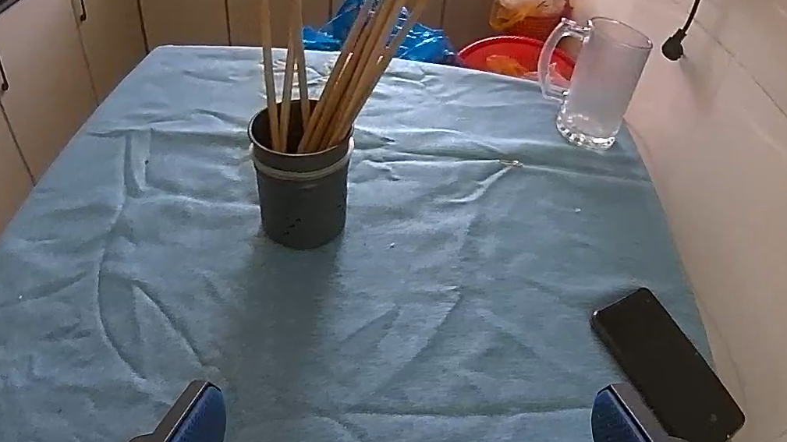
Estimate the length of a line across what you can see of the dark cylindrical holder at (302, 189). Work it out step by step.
True size ~ 7.1 cm
Opposite edges: (256, 176), (346, 185)
Size in pixels = sqrt((346 - 256)**2 + (185 - 176)**2) = 90 px
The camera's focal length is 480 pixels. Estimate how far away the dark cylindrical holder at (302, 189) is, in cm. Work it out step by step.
Depth = focal length * true size / size in pixels = 480 * 7.1 / 90 = 37.9 cm
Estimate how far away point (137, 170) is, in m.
0.439
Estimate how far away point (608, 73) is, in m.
0.489
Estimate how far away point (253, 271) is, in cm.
37.9
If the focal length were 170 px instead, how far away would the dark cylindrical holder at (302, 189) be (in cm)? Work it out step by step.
Depth = focal length * true size / size in pixels = 170 * 7.1 / 90 = 13.4 cm
